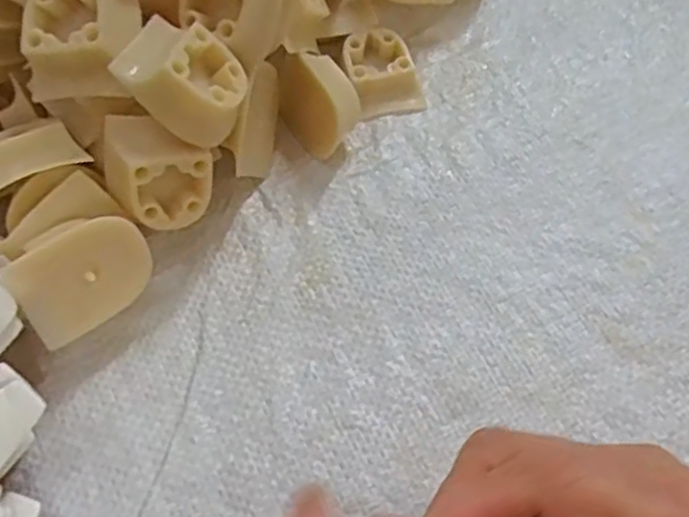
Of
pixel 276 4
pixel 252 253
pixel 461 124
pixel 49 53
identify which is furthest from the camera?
pixel 461 124

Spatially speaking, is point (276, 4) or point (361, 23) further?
point (361, 23)

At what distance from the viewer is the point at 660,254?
11.97 inches

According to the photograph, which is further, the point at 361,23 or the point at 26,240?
the point at 361,23

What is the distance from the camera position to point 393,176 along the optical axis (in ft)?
1.05

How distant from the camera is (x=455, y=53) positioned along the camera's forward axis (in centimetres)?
35.5

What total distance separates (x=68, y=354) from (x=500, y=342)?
0.17m

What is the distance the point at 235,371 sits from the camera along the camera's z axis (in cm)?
27.6

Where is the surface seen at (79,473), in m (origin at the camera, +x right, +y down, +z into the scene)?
(-0.094, 0.077, 0.258)

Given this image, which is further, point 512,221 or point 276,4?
point 512,221

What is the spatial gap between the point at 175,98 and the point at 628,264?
19.3 centimetres

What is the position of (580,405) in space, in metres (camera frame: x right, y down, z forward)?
(0.089, 0.056, 0.273)

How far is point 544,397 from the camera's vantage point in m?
0.27

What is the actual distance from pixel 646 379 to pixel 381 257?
113mm

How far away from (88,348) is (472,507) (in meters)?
0.17

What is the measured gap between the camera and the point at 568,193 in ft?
1.05

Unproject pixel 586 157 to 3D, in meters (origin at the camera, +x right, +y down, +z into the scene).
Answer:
(0.110, -0.046, 0.328)

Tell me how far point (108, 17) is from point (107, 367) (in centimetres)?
12.8

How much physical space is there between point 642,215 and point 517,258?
61 mm

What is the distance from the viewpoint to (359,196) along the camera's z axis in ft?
1.03

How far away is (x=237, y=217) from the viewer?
0.31 m

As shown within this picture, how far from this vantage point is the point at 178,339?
28.2cm

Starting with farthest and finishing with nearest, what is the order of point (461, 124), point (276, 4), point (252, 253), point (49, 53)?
point (461, 124)
point (252, 253)
point (276, 4)
point (49, 53)
